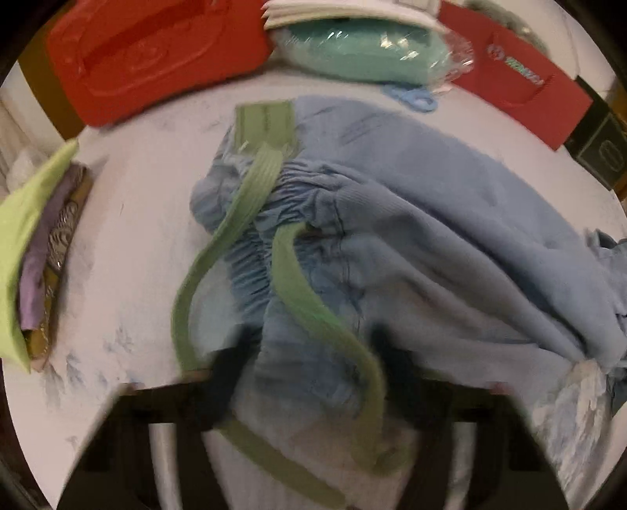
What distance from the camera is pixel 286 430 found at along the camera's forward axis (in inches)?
3.93

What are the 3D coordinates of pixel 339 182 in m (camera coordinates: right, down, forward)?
(0.014, -0.042, 0.115)

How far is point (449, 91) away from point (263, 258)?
340 mm

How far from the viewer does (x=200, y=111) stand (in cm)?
19.5

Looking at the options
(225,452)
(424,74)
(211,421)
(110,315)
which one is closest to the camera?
(211,421)

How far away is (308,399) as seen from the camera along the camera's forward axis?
0.353 feet

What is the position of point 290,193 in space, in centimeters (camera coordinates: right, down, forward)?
(-1.1, -3.6, 11.5)

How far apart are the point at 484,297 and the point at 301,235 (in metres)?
0.106

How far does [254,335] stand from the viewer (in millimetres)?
106

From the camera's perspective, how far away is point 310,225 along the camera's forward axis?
117 millimetres

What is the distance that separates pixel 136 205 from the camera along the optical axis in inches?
6.09

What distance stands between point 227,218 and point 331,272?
5.9 centimetres

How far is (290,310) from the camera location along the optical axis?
0.107 meters

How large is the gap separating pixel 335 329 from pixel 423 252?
59mm

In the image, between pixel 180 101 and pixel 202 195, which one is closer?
pixel 202 195

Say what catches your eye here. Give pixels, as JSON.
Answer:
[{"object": "red case", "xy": [156, 51]}, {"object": "teal packet", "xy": [364, 42]}]

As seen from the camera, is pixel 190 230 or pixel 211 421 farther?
pixel 190 230

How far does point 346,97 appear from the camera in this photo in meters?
0.205
